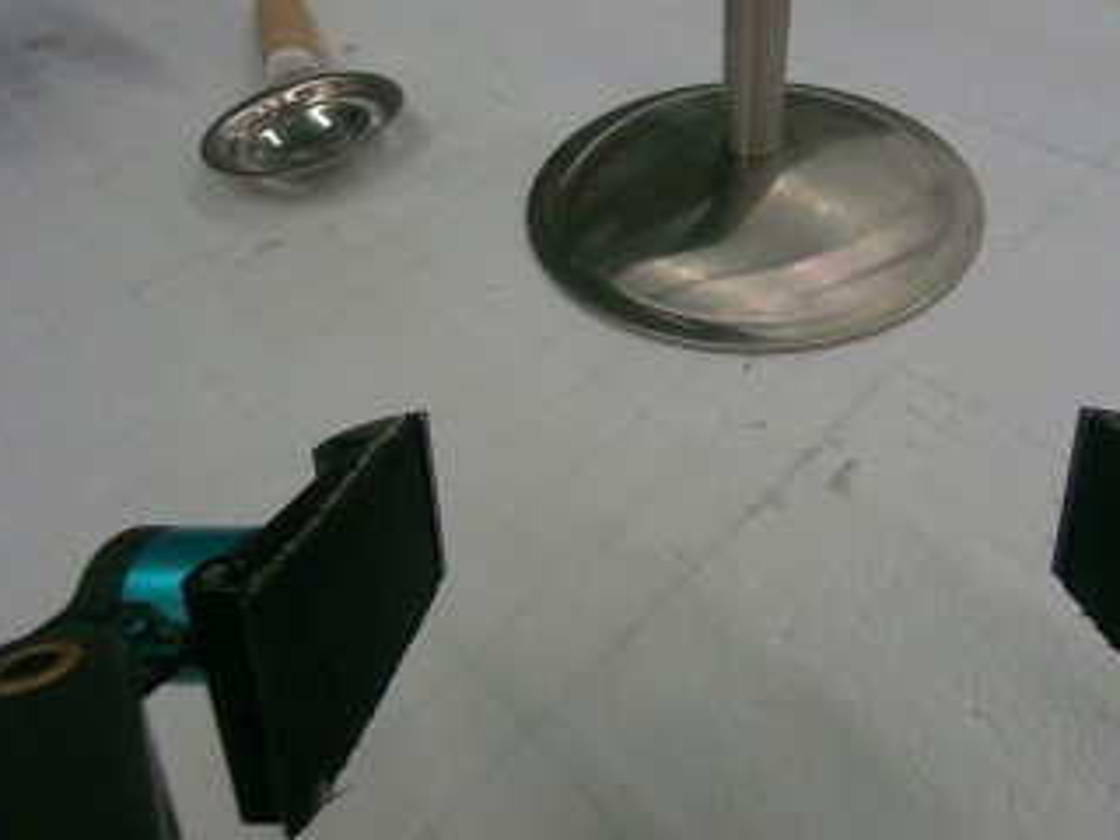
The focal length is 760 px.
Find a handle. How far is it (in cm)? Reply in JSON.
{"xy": [295, 43], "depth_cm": 32.3}
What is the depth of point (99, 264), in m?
0.248
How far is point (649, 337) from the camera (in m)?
0.208
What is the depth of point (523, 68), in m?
0.322
